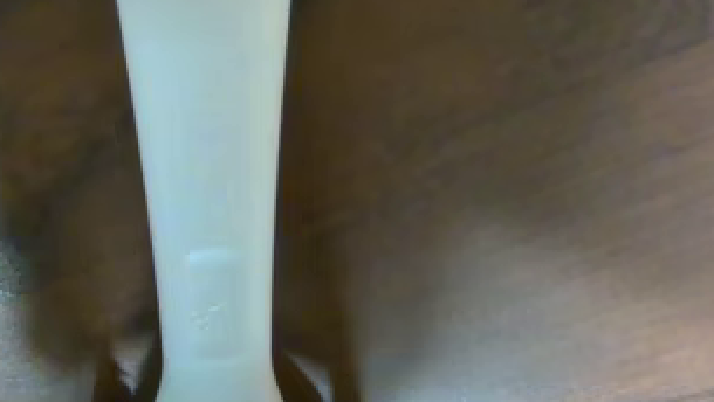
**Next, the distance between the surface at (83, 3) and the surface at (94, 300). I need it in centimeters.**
Approx. 3.3 cm.

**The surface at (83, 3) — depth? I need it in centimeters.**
Approx. 7.1 cm.

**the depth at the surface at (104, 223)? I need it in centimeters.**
Approx. 8.0 cm.

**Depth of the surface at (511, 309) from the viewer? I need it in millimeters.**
Approx. 90 mm.

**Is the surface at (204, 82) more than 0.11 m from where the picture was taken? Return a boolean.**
False

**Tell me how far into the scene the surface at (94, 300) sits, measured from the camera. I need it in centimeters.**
Approx. 8.3 cm.

